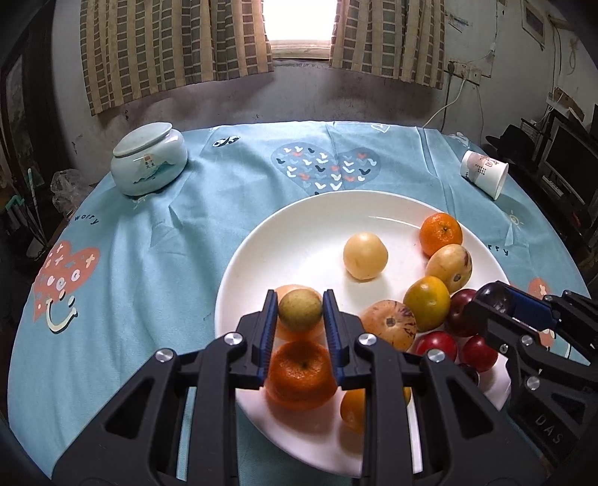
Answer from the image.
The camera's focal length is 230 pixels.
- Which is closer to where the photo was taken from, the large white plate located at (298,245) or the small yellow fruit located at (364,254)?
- Looks like the small yellow fruit.
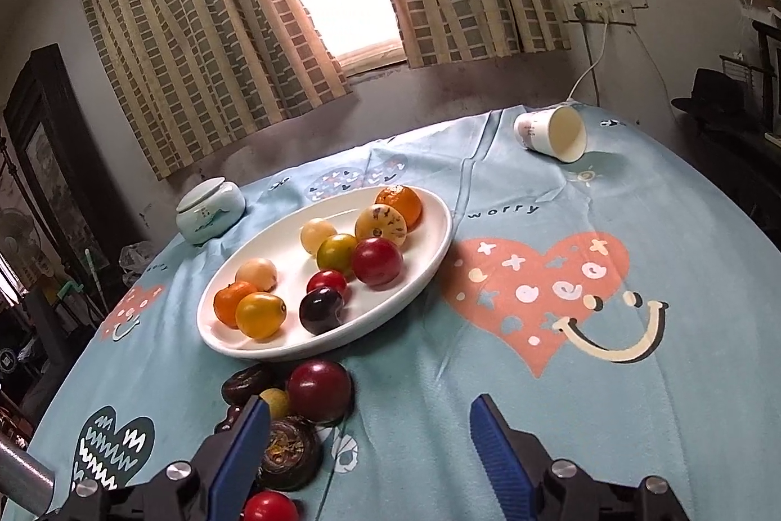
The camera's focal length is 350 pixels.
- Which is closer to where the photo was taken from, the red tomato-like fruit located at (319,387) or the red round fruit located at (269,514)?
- Looks like the red round fruit.
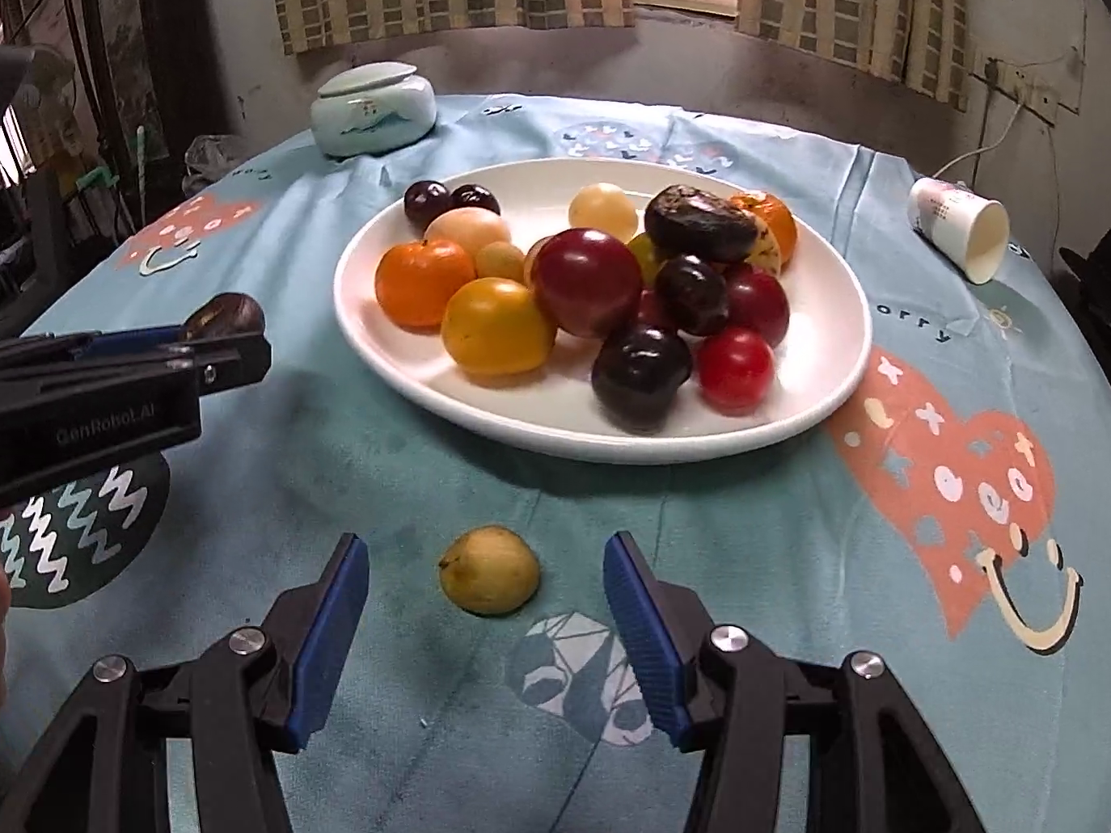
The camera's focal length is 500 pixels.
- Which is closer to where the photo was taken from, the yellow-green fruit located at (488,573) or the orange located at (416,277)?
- Looks like the yellow-green fruit.
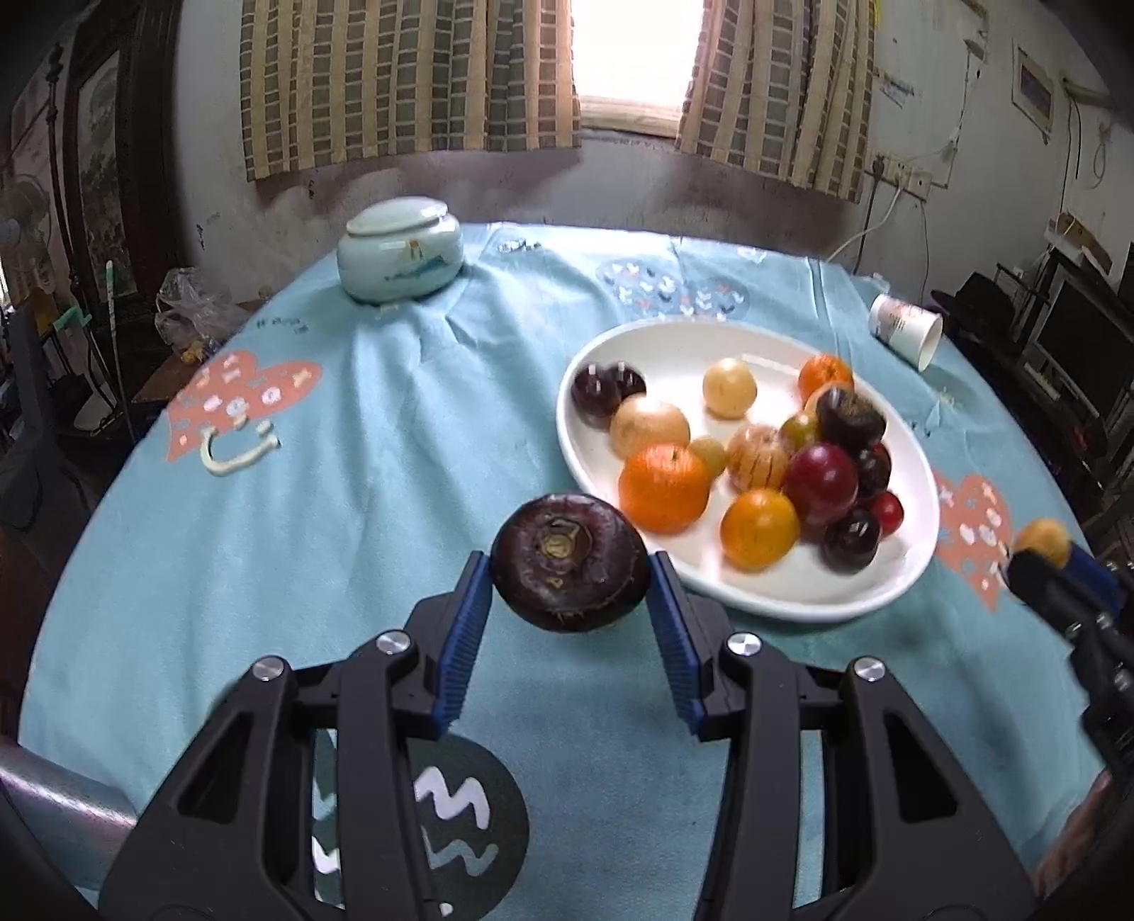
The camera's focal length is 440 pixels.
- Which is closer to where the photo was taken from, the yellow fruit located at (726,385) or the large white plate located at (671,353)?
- Looks like the yellow fruit.
